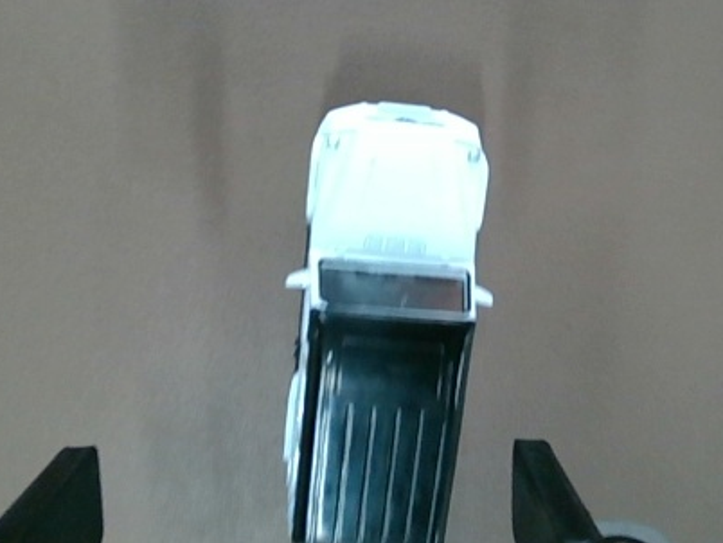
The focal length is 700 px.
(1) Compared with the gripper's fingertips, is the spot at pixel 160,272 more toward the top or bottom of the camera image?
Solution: top
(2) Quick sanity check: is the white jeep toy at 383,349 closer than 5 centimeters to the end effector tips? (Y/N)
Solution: Y
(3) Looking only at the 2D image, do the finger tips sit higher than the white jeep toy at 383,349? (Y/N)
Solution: N
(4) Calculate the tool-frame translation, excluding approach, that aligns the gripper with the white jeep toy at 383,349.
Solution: 1.8 centimeters to the right and 2.2 centimeters up
